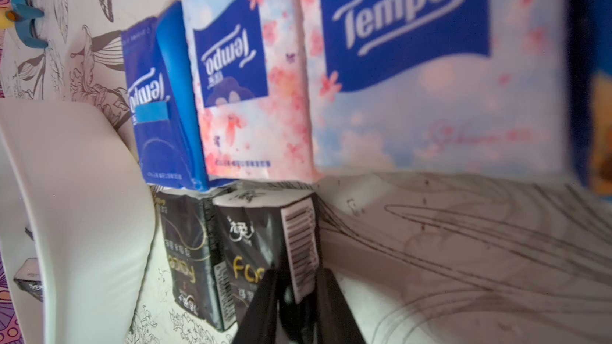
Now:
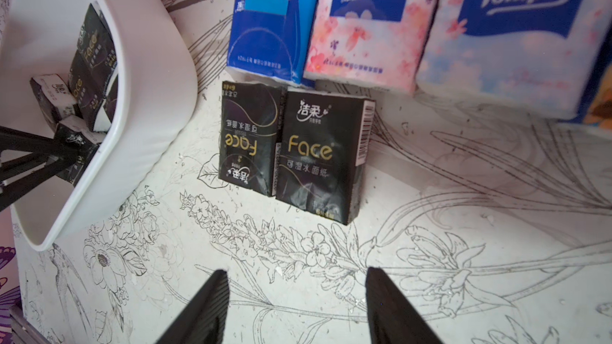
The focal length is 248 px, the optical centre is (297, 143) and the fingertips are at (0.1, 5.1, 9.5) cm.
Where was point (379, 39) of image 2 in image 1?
[255, 123]
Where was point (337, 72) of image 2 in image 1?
[230, 174]
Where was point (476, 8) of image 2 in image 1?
[342, 52]
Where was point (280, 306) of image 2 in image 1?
out of view
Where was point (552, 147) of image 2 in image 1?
[573, 202]
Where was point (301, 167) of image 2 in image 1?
[253, 298]
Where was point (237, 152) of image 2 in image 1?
[181, 277]
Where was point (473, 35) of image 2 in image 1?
[353, 90]
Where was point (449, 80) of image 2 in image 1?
[347, 161]
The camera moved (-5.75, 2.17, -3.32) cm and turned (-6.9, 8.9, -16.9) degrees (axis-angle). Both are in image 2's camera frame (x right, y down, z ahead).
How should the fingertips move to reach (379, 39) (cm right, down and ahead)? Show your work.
Match in image 1: (255, 123)
Lens distortion: small
Corrected for the turn = (255, 123) rotated by (6.9, -8.9, 16.9) degrees = (226, 74)
Disparity in x = 226 - 379 = -153 px
Pixels from centre = 226 - 297 = -71 px
Depth = (focal length × move right - pixels from centre × move ahead) / disparity = (248 × (-5.75) - (-71) × (-3.32)) / (-153) = (-1426 - 235.72) / (-153) = -1661.72 / (-153) = 10.9 cm
Right of the camera ≈ 3.6 cm
Down from the camera ≈ -4.3 cm
Offset = (right, down, depth) - fingertips = (3.6, -4.3, 10.9) - (0.1, 5.1, 9.5) = (3.5, -9.4, 1.4) cm
Would closing now pinch that exact spot? no
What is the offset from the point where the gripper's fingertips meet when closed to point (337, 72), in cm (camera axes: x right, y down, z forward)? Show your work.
Match in image 1: (230, 174)
Lens distortion: small
Corrected for the turn = (230, 174) rotated by (6.9, -8.9, 16.9) degrees = (185, 117)
Disparity in x = 185 - 337 = -152 px
Pixels from centre = 185 - 297 = -112 px
Depth = (focal length × move right - pixels from centre × move ahead) / disparity = (248 × (-5.75) - (-112) × (-3.32)) / (-152) = (-1426 - 371.84) / (-152) = -1797.84 / (-152) = 11.8 cm
Right of the camera ≈ 1.9 cm
Down from the camera ≈ -3.1 cm
Offset = (right, down, depth) - fingertips = (1.9, -3.1, 11.8) - (0.1, 5.1, 9.5) = (1.8, -8.2, 2.3) cm
Would closing now pinch that exact spot? no
